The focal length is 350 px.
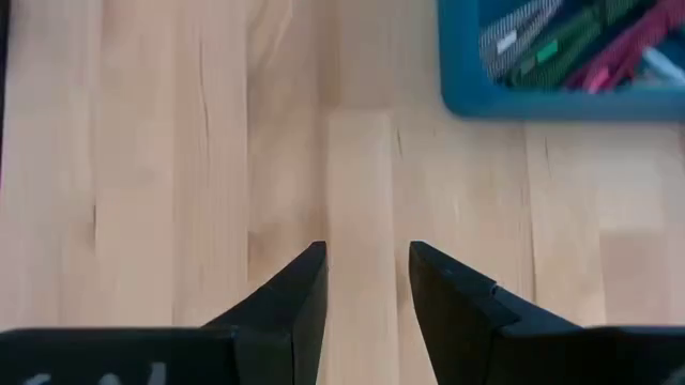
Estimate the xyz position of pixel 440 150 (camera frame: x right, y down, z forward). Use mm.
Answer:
(66, -29, 228)

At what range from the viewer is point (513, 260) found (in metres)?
0.228

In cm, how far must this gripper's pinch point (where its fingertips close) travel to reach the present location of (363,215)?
11.9

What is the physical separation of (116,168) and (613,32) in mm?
329

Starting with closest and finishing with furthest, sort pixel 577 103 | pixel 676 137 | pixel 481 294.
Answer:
pixel 481 294, pixel 577 103, pixel 676 137

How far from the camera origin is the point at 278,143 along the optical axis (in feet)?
0.733

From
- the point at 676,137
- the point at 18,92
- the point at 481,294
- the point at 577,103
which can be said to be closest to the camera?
the point at 481,294

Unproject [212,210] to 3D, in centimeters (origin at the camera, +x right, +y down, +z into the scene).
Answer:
(-8.0, 1.0, 21.9)

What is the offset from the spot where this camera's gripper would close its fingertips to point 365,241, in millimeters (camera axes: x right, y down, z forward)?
(6, 12, 117)

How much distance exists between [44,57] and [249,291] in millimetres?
197

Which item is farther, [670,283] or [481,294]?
[670,283]

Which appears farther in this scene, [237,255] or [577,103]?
[237,255]

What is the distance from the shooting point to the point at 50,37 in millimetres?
219

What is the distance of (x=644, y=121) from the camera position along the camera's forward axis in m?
0.236

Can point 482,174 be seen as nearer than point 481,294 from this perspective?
No

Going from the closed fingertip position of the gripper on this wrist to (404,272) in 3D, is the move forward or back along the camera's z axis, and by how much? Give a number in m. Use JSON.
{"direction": "forward", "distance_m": 0.119}

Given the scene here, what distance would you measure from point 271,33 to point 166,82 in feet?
0.245

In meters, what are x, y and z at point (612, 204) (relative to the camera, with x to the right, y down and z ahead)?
(0.185, 0.007, 0.232)

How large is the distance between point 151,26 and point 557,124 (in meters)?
0.277

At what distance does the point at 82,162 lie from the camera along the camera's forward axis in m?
0.214

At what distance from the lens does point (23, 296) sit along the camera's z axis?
0.205 metres

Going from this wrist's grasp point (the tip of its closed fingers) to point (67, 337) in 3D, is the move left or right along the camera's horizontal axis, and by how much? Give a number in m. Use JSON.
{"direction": "left", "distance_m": 0.038}

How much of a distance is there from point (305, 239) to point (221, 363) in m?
0.187

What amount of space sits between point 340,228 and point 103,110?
0.168 m

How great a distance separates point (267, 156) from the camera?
22.3 cm

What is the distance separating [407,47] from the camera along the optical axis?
0.232 meters

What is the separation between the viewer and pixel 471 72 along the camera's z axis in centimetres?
17.8
